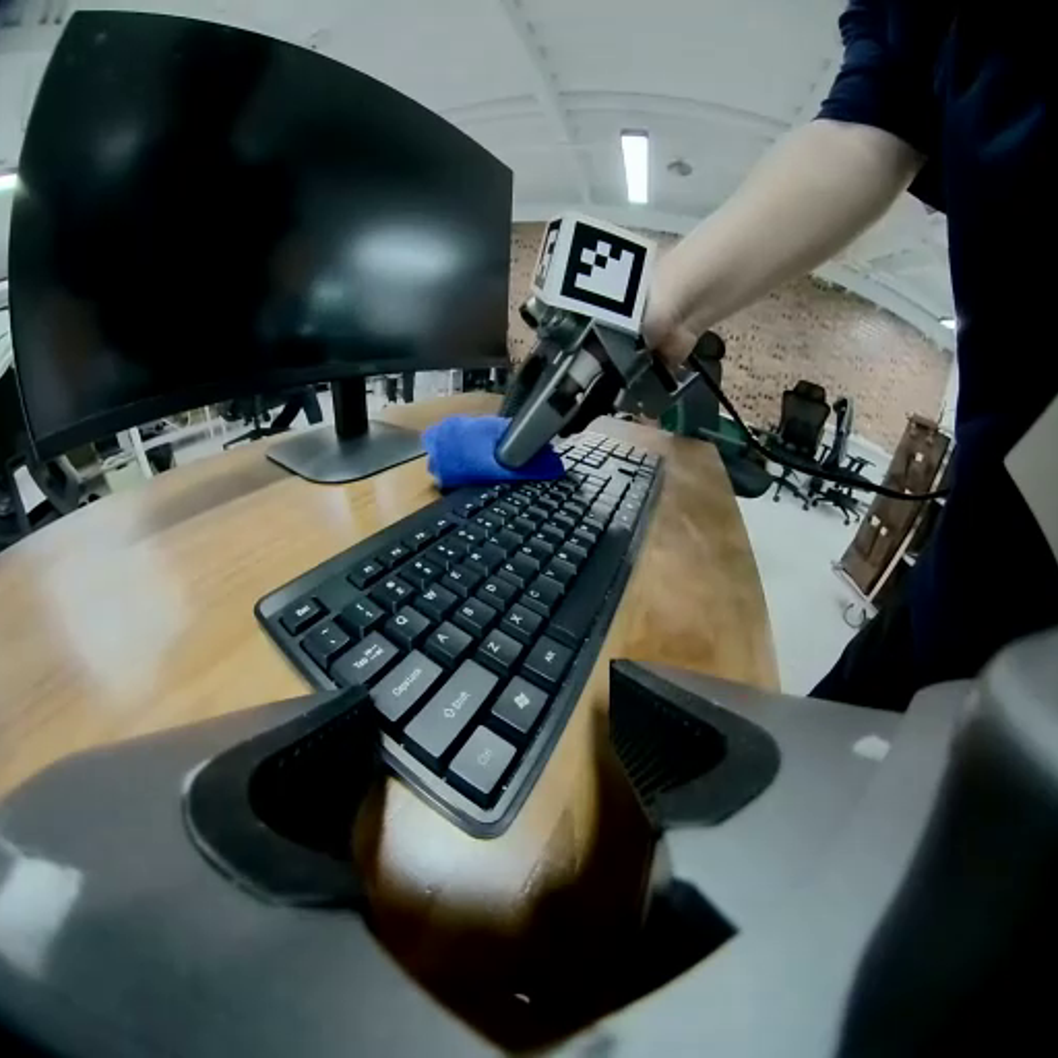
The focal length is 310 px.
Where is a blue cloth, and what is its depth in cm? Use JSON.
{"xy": [463, 443], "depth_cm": 24.9}
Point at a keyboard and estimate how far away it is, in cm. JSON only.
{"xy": [472, 614], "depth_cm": 13.1}
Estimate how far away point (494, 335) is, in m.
0.486
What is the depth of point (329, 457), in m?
0.330
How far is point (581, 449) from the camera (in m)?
0.359
